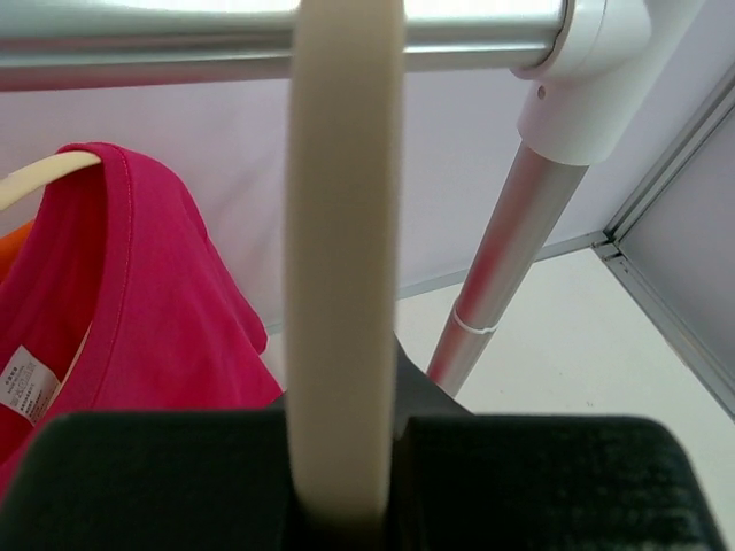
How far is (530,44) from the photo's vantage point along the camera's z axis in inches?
3.50

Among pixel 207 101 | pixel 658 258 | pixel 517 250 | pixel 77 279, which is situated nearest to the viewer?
pixel 517 250

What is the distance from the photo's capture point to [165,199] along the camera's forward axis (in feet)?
0.88

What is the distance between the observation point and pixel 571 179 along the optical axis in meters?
0.12

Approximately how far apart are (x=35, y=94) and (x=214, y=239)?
18.6cm

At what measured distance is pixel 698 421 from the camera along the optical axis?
595mm

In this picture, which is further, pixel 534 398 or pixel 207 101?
pixel 534 398

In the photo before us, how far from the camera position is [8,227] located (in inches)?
13.52

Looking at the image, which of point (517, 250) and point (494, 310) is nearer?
point (517, 250)

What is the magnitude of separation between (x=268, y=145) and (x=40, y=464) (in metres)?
0.37

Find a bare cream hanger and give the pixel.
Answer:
(345,230)

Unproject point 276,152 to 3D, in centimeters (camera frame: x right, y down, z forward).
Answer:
(-8.2, -11.0, 38.7)

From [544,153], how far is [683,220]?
0.73 m

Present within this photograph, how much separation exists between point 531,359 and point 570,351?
6.4 cm

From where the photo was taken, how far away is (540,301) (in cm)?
68.4

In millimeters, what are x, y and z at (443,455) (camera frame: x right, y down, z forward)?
(5, 13, 33)

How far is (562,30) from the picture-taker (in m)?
0.09

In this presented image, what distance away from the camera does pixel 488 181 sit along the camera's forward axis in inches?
21.42
